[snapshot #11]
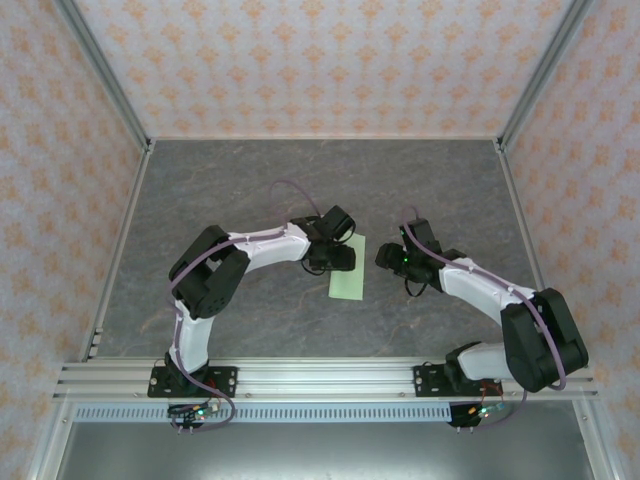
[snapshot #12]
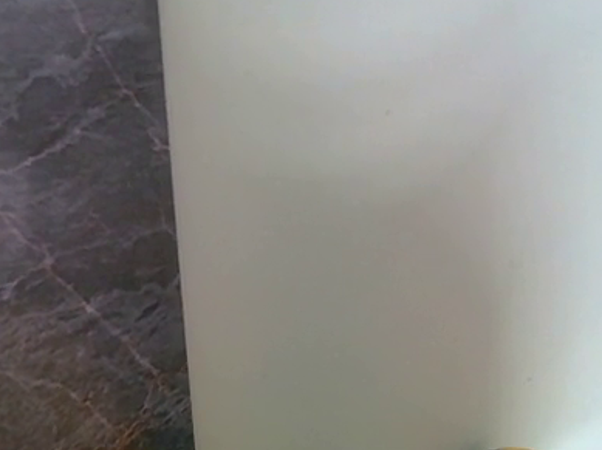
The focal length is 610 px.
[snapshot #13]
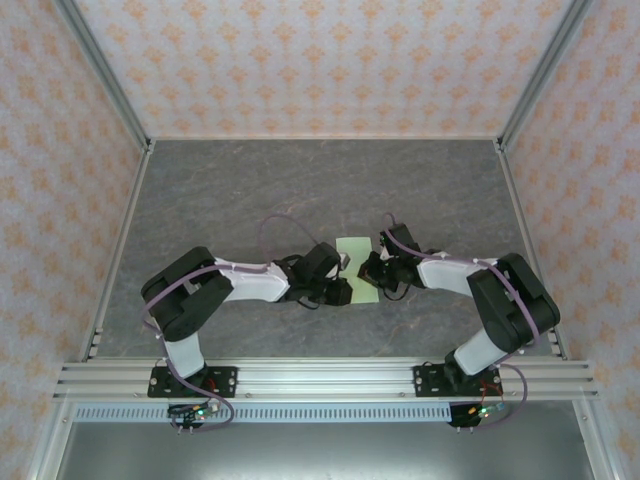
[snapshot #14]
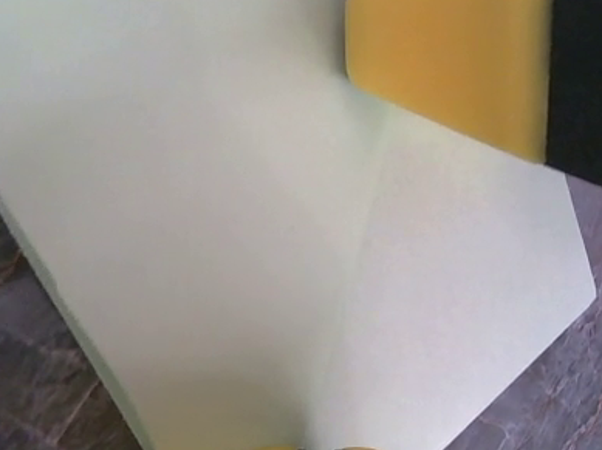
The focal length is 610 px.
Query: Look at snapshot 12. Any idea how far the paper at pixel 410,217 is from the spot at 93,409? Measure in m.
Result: 0.054
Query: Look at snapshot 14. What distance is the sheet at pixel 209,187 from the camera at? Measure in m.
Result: 0.084
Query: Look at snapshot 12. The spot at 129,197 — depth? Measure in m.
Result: 0.084
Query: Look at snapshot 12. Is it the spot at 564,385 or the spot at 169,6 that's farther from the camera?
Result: spot at 564,385
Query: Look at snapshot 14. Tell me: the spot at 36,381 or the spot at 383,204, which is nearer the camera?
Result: spot at 36,381
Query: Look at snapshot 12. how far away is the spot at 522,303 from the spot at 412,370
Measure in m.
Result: 0.022
